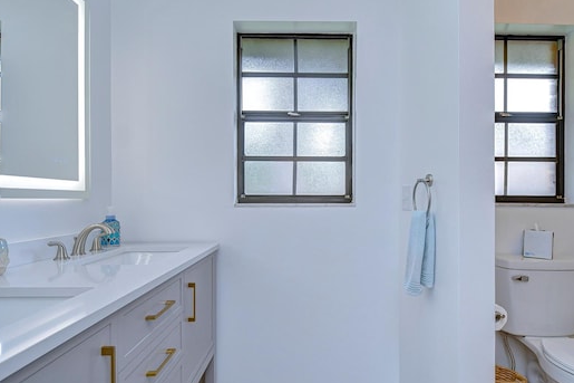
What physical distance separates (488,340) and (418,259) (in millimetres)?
377

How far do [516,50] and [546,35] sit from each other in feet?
0.60

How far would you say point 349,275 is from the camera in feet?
6.57

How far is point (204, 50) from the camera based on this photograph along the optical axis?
2.07m

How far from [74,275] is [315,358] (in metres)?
1.32

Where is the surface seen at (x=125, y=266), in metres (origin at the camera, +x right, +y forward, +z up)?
(-0.57, 1.35, -0.27)

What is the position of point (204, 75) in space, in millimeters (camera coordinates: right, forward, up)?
(-446, 2069, 634)

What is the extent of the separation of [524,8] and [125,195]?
2.38 metres

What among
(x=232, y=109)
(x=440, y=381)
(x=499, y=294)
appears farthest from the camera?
(x=232, y=109)

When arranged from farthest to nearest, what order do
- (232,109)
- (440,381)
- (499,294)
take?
(232,109) → (499,294) → (440,381)

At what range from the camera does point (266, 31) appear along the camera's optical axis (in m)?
2.15

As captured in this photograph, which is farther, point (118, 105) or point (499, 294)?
point (118, 105)

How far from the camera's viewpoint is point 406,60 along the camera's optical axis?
6.19 feet

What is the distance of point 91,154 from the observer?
1.91 meters

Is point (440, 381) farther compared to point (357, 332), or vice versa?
point (357, 332)

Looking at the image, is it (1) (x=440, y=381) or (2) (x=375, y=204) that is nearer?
(1) (x=440, y=381)

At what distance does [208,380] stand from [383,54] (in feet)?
6.52

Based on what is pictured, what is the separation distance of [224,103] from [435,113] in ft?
3.68

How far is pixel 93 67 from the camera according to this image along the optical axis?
193 centimetres

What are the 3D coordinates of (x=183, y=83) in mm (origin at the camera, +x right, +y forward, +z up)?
(-561, 2072, 590)

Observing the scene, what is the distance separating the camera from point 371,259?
1997mm

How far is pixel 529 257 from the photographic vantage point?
179cm

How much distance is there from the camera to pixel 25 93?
4.83 feet
